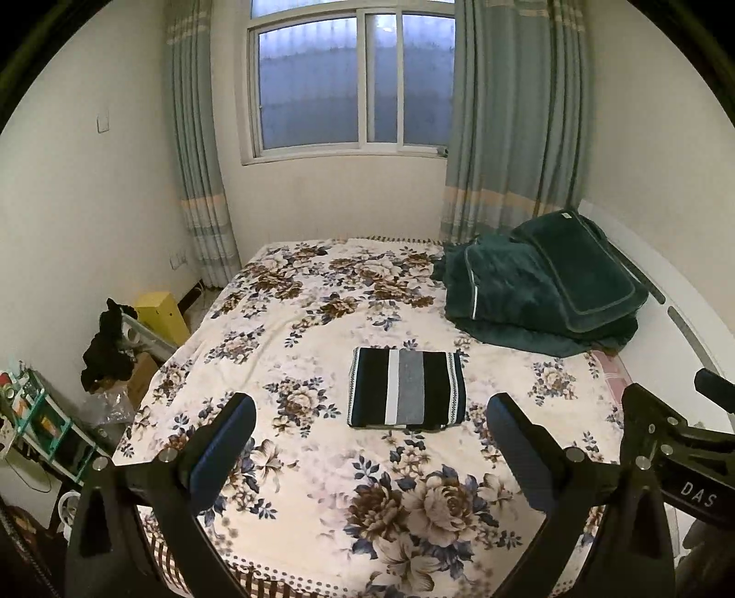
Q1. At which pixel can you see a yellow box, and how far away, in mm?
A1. x=161, y=315, 1347 mm

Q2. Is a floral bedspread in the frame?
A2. Yes.

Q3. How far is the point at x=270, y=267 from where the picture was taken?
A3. Approximately 1343 mm.

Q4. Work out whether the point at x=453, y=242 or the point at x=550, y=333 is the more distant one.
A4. The point at x=453, y=242.

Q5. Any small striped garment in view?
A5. Yes.

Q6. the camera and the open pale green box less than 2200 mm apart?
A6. I don't see the open pale green box anywhere in the frame.

